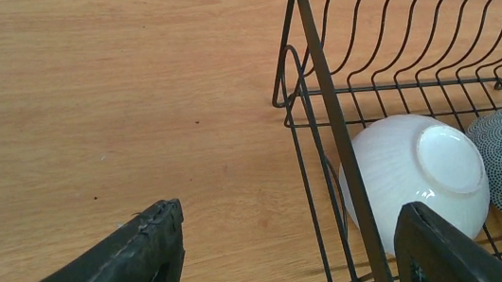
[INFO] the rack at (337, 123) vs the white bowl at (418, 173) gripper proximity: The rack
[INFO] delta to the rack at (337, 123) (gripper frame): 2.3 cm to the right, then 2.3 cm down, then 8.8 cm forward
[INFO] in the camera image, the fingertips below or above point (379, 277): Above
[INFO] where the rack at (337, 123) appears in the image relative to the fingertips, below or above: Above
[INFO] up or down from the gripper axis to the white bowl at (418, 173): Down
